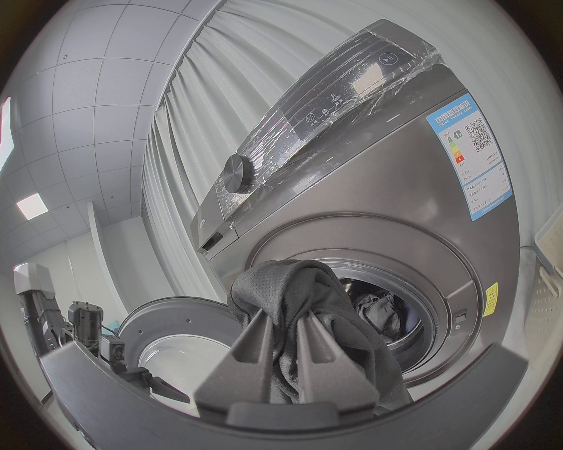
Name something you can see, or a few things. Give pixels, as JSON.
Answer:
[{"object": "garment", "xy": [310, 304]}]

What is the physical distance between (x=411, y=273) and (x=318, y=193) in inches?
5.91

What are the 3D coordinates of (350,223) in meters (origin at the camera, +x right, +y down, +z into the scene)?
(0.079, -0.001, 0.166)

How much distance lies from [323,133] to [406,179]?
9.4 cm

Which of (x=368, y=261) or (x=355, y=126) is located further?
(x=368, y=261)

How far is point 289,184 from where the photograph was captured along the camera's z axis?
0.185 m

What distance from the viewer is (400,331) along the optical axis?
276mm

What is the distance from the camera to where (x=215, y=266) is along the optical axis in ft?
1.250

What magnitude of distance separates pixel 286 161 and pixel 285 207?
0.195ft

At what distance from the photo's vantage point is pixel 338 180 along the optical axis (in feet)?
0.502

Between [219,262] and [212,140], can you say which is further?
[212,140]

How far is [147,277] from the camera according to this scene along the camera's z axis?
2.779m

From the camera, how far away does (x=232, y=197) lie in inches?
9.66

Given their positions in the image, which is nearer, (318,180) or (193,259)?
(318,180)

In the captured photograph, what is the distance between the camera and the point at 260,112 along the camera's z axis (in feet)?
2.361

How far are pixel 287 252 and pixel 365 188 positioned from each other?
148 mm

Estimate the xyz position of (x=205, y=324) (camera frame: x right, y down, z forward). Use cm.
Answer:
(-16.9, 22.2, 27.9)

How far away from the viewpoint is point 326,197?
167mm
